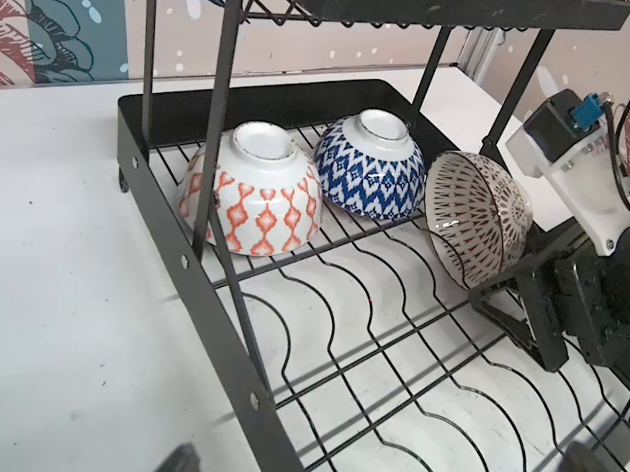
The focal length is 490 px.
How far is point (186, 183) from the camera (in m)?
0.37
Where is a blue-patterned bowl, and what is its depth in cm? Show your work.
Pixel: (371, 170)
Edge pixels: (358, 114), (383, 219)
Size in the image = sqrt((383 - 358)^2 + (219 - 114)^2) = 108 px
Physical size: about 8.9 cm
Distance from the camera = focal length * physical size / size in the image = 490 * 8.9 / 108 = 40.4 cm
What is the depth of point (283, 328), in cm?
33.8
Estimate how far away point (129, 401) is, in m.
0.28
